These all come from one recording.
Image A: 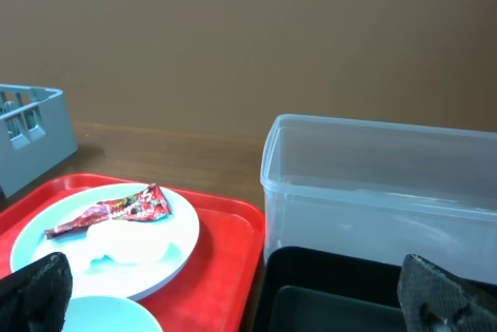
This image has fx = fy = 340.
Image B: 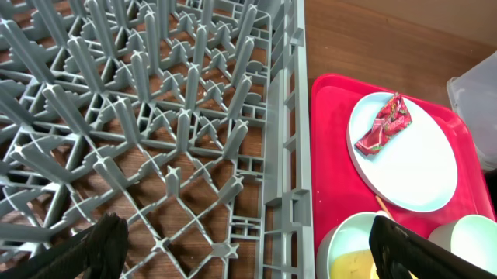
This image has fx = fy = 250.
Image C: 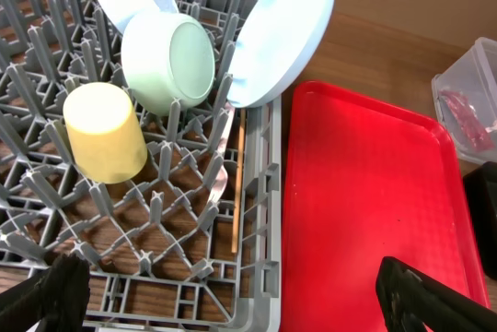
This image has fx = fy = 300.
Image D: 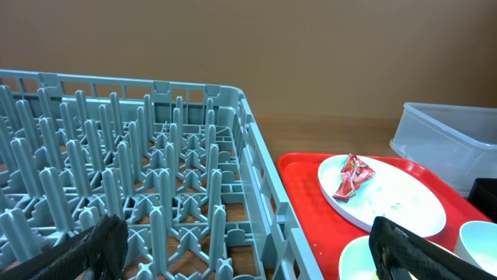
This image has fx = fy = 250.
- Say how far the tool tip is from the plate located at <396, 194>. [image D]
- 40.3 centimeters from the fingertips.
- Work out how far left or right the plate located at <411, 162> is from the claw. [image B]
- For the plate located at <411, 162>: 24.5 centimeters to the right.
